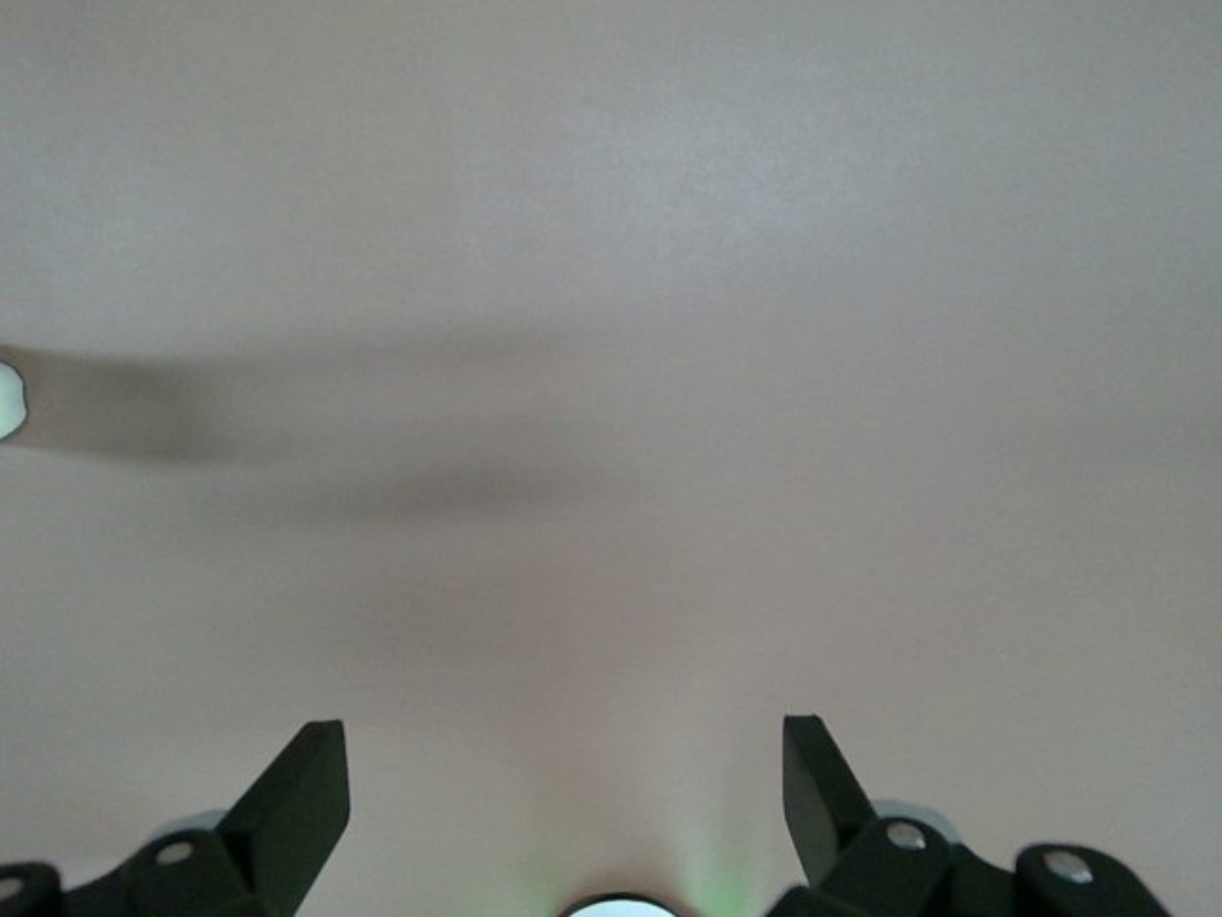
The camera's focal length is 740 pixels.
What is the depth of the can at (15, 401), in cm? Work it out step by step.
True span ≈ 4.8 cm
Endpoints: (15, 367), (15, 432)
Span in the image = 432 - 367 = 65 px
Depth = focal length · true span / span in the image = 740 · 4.8 / 65 = 54.6 cm
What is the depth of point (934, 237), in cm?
53.0
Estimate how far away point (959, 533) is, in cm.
59.8
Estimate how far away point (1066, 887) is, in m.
0.09
